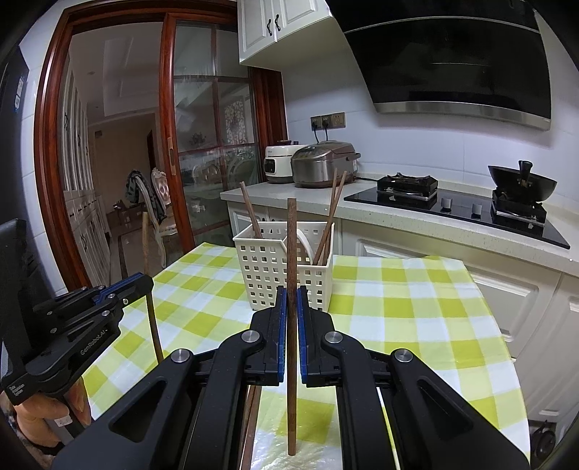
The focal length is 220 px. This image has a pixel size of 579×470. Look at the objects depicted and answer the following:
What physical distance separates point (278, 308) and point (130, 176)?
246.0cm

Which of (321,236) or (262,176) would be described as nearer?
(321,236)

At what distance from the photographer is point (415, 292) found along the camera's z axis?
387mm

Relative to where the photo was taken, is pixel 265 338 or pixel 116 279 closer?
pixel 265 338

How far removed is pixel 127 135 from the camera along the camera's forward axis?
3713 mm

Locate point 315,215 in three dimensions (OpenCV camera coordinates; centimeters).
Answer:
(9.1, -7.0, 79.2)

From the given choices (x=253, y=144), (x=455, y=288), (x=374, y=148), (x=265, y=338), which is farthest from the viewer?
(x=253, y=144)

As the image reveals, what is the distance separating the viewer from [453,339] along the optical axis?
255 millimetres

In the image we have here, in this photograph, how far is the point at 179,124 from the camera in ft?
3.577

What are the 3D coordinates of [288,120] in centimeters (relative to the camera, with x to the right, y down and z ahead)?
(-0.6, -82.4, 146.0)

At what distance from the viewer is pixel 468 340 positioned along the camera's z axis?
241mm

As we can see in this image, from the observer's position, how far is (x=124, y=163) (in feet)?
12.648

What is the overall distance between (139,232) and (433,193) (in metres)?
4.685

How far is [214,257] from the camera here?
25.07 inches

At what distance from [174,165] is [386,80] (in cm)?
117.8

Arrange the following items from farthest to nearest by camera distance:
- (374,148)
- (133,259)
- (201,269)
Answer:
1. (133,259)
2. (374,148)
3. (201,269)

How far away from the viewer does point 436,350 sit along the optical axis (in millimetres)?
248

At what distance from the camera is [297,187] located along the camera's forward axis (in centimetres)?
110.5

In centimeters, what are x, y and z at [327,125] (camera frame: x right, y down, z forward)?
(23.6, -68.1, 125.3)

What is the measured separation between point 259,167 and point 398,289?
56.00 inches

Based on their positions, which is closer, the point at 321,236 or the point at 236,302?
the point at 321,236

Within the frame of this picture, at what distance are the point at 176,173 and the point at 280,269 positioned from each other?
108.2cm

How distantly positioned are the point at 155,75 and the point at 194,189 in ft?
12.593
